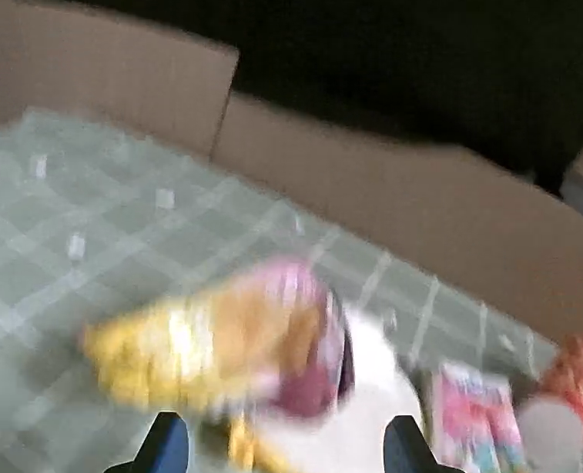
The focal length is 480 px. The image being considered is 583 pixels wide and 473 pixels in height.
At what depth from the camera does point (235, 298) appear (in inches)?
8.31

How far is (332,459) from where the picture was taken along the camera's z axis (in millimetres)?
191

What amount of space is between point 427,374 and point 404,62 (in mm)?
246

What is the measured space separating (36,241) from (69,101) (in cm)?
36.0

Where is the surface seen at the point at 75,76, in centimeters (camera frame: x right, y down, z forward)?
(-25.9, -20.3, 52.0)

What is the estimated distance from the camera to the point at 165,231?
306 millimetres

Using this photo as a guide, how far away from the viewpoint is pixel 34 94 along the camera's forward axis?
21.95 inches

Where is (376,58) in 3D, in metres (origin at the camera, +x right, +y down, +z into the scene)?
(0.071, -0.151, 0.376)

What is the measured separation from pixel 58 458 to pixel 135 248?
150 mm

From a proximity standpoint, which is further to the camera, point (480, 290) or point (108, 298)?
point (480, 290)

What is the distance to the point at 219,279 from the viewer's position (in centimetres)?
28.2

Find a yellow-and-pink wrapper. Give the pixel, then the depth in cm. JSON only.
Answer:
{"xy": [206, 351], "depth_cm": 19.0}

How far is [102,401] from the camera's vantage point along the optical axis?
179mm

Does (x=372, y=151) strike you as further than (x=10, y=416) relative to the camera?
Yes

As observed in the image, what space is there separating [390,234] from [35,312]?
315 millimetres

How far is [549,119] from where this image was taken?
0.33 meters

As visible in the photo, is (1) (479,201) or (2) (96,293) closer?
(2) (96,293)

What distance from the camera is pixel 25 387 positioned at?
0.558 ft
